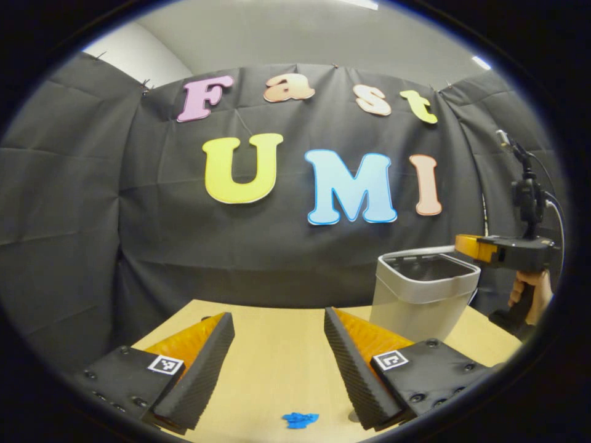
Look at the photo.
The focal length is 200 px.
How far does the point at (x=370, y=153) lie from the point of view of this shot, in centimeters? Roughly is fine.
75 cm.

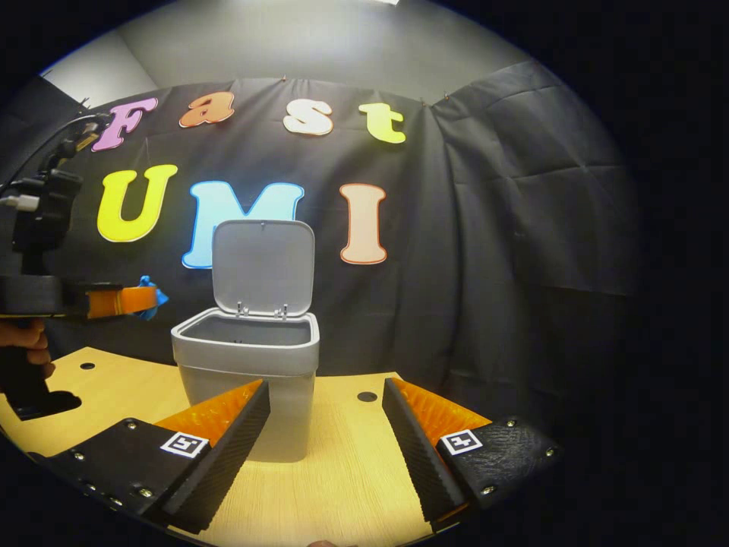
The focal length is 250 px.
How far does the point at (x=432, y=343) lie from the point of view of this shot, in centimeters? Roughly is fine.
85 cm.

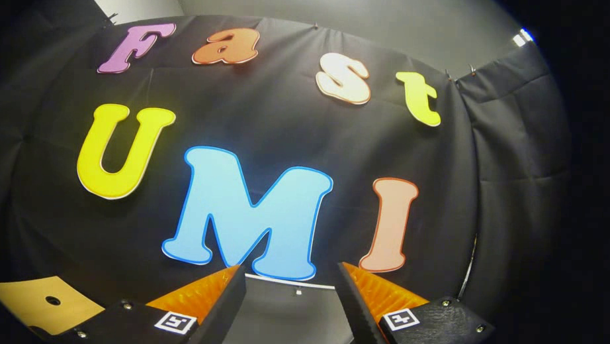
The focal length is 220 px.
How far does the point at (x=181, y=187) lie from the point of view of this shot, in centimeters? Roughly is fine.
40 cm.

